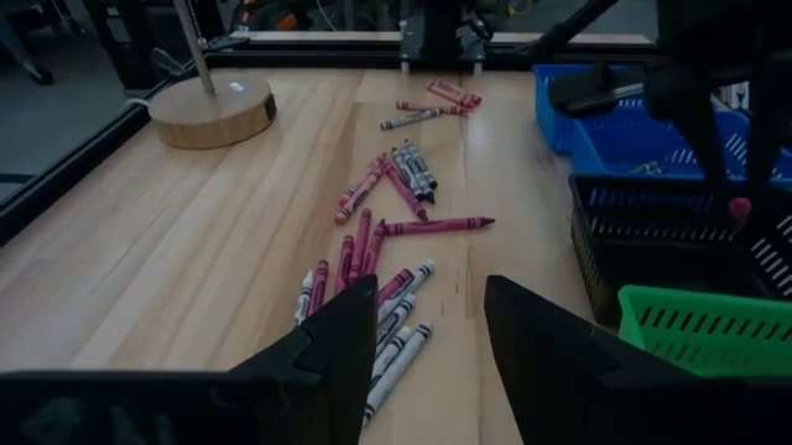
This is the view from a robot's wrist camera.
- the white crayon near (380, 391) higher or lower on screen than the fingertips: Lower
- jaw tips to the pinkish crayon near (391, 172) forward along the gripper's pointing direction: 11.4 inches
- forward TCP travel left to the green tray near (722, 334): 3.6 inches
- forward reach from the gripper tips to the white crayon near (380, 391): 3.3 inches
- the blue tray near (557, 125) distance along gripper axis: 12.5 inches
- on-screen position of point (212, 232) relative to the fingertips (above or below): Above
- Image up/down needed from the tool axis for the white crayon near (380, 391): Down
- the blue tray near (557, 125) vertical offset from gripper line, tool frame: Up: 0.5 inches
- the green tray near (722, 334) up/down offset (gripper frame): Down: 3.0 inches
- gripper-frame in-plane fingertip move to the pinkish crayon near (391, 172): Left: 0.7 inches / down: 1.2 inches
